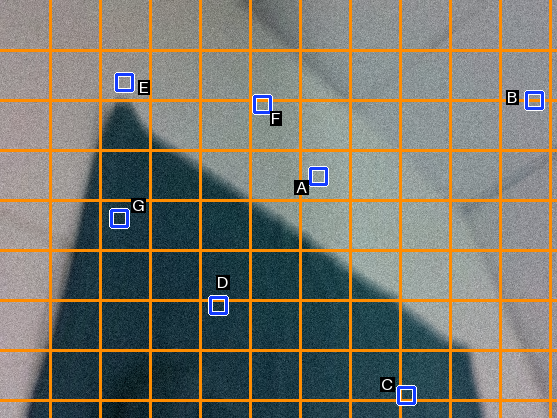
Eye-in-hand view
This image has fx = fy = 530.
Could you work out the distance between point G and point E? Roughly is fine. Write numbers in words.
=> One hundred forty-eight millimetres.
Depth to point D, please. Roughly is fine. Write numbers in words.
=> Three hundred sixty-five millimetres.
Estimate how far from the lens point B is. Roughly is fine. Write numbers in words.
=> Nine hundred forty-seven millimetres.
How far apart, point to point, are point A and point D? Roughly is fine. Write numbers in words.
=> Three hundred six millimetres.
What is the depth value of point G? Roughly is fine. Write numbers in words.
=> Three hundred thirty-eight millimetres.
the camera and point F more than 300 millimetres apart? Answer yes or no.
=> Yes.
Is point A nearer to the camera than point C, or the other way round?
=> Point C.
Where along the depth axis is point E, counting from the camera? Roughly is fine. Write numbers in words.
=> Four hundred thirty-five millimetres.
